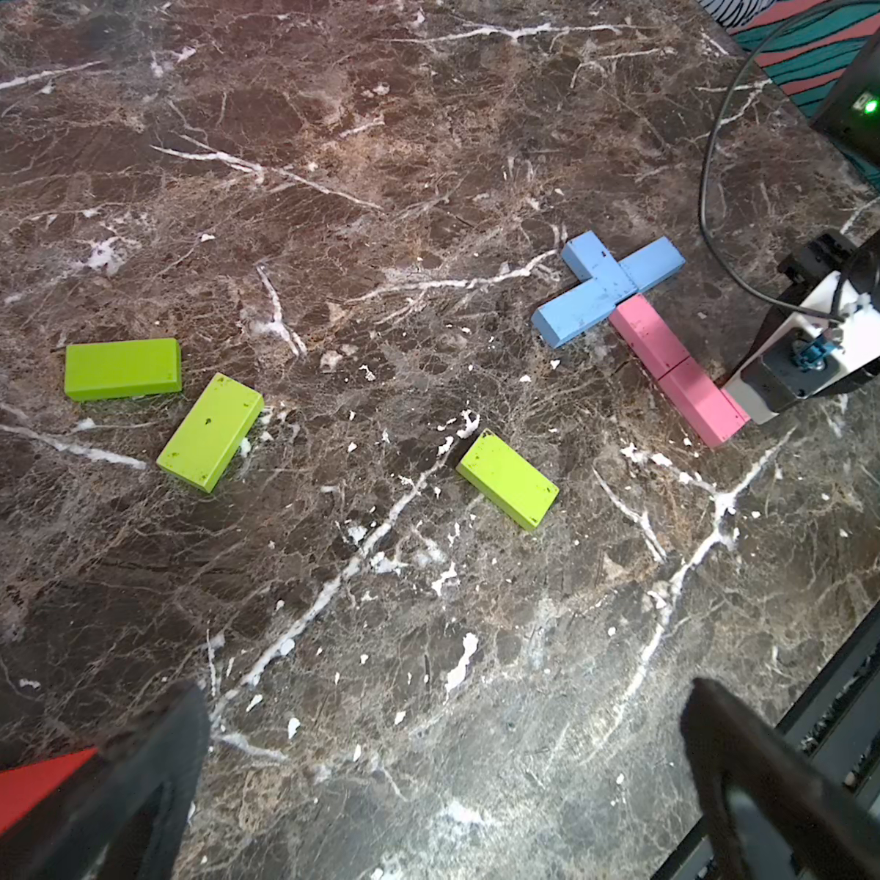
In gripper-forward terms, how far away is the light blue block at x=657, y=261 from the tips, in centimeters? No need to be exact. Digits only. 36
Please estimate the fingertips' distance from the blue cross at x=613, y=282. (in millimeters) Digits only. 360
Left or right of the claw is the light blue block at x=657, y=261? right
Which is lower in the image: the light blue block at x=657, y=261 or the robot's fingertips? the robot's fingertips
